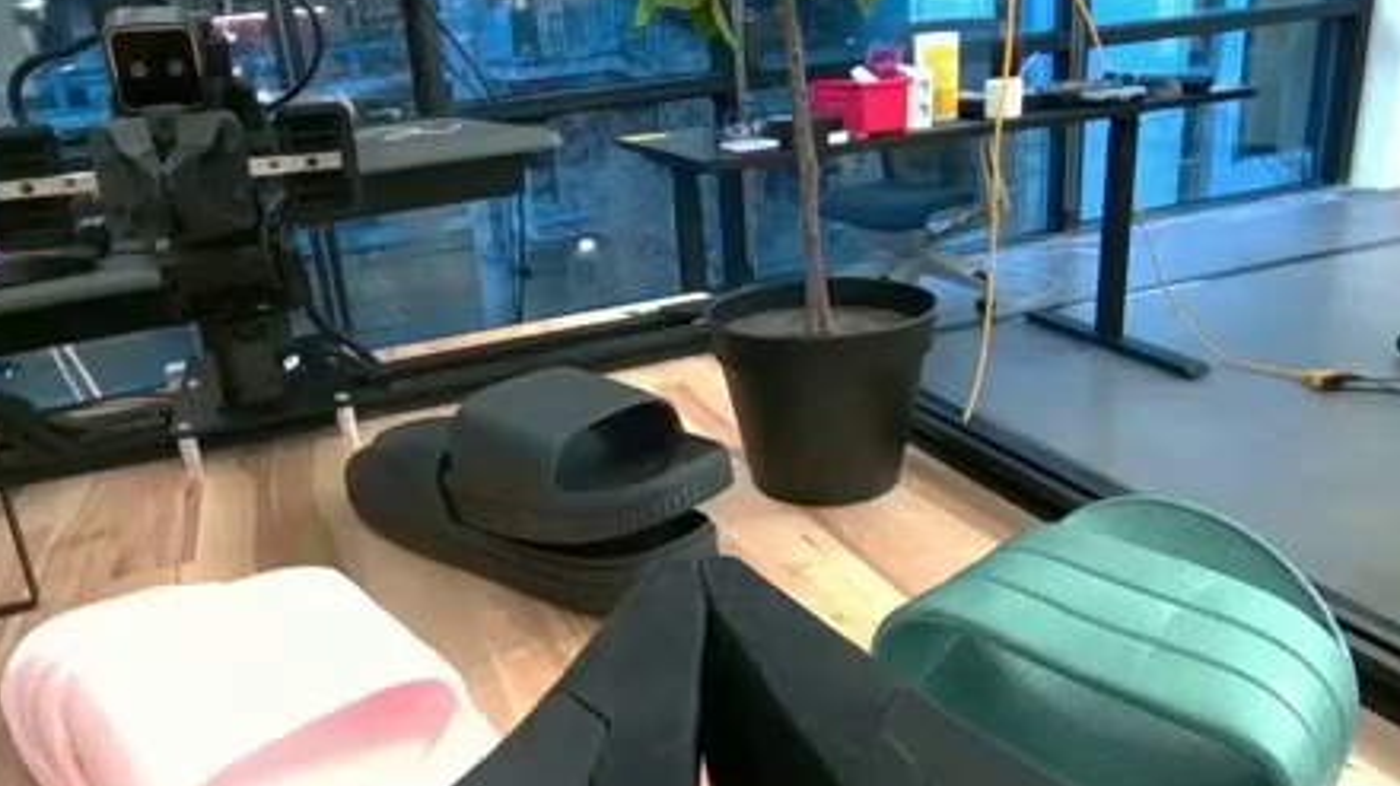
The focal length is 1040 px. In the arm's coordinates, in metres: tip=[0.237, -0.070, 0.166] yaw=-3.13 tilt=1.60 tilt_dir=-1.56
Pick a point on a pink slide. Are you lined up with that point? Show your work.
Pink slide: pixel (246, 695)
Where the gripper would land, going straight down: below the picture
Offset right in the picture: about -0.120 m
Offset up in the picture: about 0.145 m
Picture right, in the arm's axes = (cos(yaw), sin(yaw)) = (cos(-3.13), sin(-3.13)) = (-1.000, -0.012)
Picture up, in the arm's axes = (-sin(yaw), cos(yaw)) = (0.012, -1.000)
Move = offset right * picture right + offset up * picture up = -0.120 * (-1.000, -0.012) + 0.145 * (0.012, -1.000) = (0.122, -0.144) m
Target = tip + move = (0.237, -0.070) + (0.122, -0.144) = (0.359, -0.214) m
Length of the move = sqrt(0.122^2 + (-0.144)^2) = 0.189 m
Lined up (within 0.02 m)? 0.189 >= 0.02, so no
